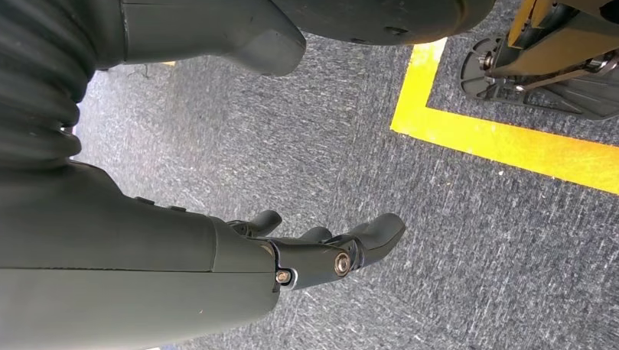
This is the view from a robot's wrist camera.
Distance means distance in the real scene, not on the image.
distance from point (307,87) to point (333,68)	3.5 in
farther from camera (point (333,68) vs point (431,317))	point (333,68)
camera depth of point (307,87)	31.6 in
point (311,81) z distance from camera	31.2 in
